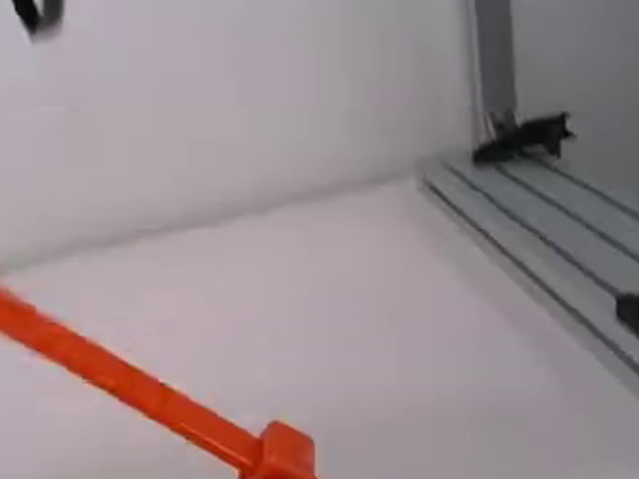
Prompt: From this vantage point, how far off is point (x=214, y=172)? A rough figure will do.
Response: 35 inches.

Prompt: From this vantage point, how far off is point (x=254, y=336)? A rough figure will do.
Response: 24 inches.

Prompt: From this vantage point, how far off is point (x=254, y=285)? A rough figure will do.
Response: 28 inches.

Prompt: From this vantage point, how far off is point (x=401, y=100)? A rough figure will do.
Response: 35 inches.

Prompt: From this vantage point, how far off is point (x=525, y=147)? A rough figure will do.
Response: 32 inches.

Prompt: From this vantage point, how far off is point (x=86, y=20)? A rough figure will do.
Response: 31 inches.

